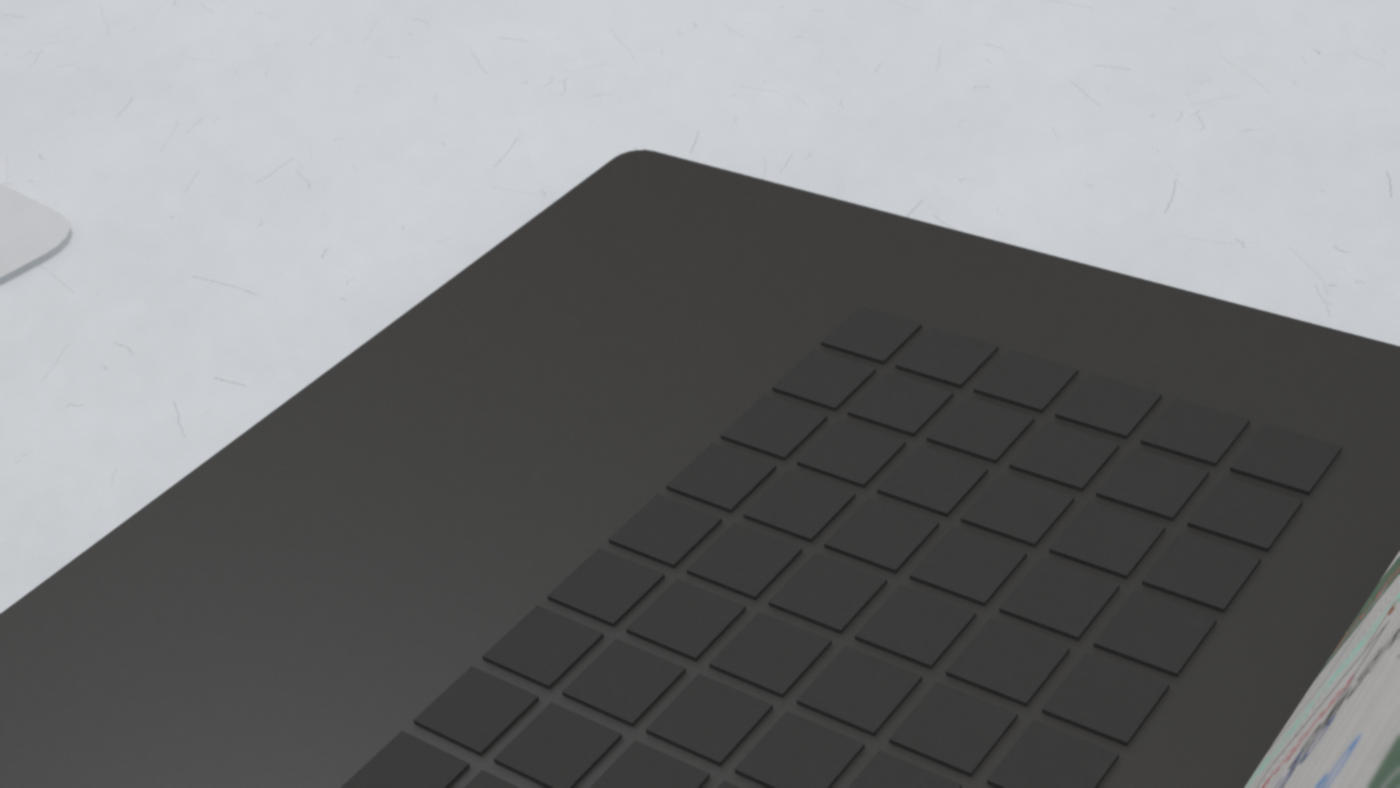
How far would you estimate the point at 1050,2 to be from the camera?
60.6 centimetres

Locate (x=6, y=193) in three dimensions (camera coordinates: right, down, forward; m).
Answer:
(-0.192, -0.055, 0.576)

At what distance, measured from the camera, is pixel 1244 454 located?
0.41 meters

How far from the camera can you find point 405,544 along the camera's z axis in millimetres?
414

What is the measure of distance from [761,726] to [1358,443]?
0.444 ft

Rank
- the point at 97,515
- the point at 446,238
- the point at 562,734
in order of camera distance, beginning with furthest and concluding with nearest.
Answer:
the point at 446,238
the point at 97,515
the point at 562,734

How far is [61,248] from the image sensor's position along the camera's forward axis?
0.55 m

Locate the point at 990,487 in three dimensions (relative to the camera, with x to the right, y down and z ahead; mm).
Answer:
(57, 18, 407)

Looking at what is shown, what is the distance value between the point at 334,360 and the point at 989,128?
0.601 ft

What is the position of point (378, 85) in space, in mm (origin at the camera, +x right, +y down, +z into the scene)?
(-94, -90, 610)

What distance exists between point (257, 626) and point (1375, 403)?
0.738 ft

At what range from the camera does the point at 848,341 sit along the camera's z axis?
453 mm

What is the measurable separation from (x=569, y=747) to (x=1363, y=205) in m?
0.25

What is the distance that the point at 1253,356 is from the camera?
17.08 inches

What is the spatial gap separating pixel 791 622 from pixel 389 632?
7.6cm

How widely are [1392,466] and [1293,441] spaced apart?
0.02m

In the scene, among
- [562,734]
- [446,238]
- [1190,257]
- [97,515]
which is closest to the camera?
[562,734]

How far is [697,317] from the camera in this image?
0.47 meters

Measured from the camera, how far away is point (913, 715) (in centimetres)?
35.8

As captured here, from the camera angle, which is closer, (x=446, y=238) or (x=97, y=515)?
(x=97, y=515)

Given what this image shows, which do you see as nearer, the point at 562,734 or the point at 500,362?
the point at 562,734

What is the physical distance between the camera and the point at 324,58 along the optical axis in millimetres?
629

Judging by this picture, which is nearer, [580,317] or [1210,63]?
[580,317]
